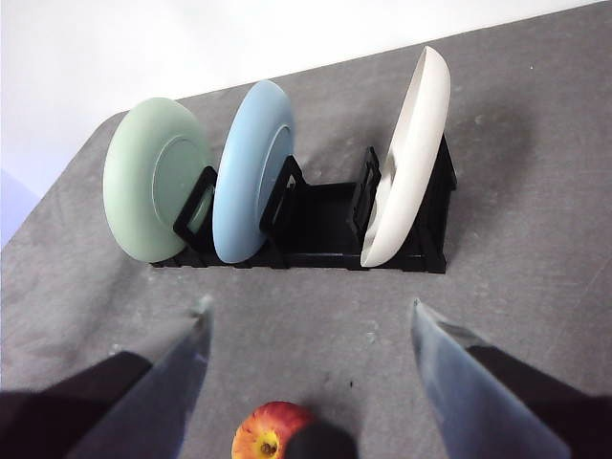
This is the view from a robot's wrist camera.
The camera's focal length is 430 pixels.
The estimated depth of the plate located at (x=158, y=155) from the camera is 49.3 cm.
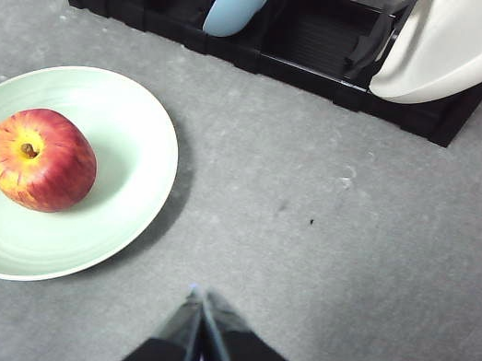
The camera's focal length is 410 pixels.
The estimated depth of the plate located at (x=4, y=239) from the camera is 31.5 cm.
